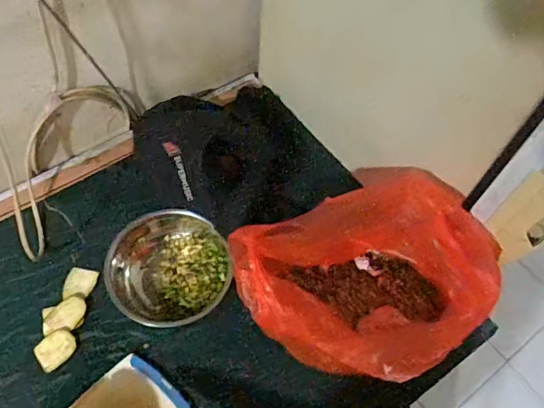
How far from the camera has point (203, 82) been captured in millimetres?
987

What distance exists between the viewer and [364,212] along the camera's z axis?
0.755 meters

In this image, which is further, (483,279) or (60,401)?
(60,401)

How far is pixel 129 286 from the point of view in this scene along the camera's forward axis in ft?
2.342

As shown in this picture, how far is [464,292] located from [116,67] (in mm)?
615

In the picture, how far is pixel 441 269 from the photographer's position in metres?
0.633

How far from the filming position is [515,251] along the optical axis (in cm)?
65.1

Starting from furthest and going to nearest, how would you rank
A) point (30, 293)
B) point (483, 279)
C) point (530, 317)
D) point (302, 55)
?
point (530, 317), point (302, 55), point (30, 293), point (483, 279)

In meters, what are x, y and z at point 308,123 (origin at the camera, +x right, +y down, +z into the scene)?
(0.067, -0.151, 0.908)

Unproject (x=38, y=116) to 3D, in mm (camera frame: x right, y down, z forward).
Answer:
(-361, -136, 743)

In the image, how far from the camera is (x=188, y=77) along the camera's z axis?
3.189 ft

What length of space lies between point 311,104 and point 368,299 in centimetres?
36.7

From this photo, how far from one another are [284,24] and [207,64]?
0.197 meters

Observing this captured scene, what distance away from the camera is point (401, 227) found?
0.696 m

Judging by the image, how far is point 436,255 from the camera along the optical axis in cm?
63.8

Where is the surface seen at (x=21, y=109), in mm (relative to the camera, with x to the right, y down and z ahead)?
(-376, -142, 721)

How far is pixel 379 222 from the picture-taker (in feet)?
2.399

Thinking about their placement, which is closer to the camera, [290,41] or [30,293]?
[30,293]

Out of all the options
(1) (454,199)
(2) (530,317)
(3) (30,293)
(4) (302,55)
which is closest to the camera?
(1) (454,199)

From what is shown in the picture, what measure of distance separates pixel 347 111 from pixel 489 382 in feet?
3.374

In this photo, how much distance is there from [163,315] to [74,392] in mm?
157

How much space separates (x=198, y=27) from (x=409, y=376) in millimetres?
700

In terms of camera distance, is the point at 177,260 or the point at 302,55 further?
the point at 302,55
